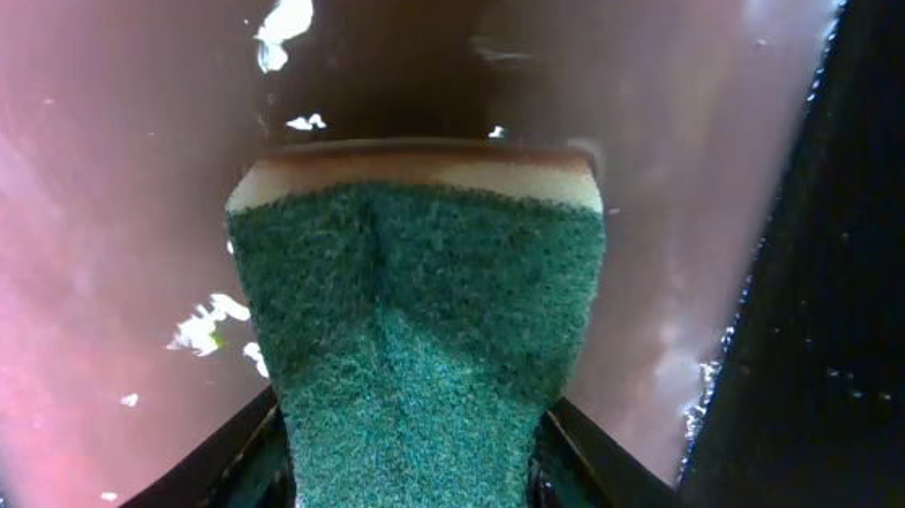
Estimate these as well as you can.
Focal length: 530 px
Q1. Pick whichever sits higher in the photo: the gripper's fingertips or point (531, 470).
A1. The gripper's fingertips.

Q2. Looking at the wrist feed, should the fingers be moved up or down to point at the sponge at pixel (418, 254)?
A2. Up.

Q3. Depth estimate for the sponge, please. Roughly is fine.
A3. 74 millimeters.

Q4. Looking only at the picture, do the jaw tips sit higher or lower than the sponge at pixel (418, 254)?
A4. Lower.

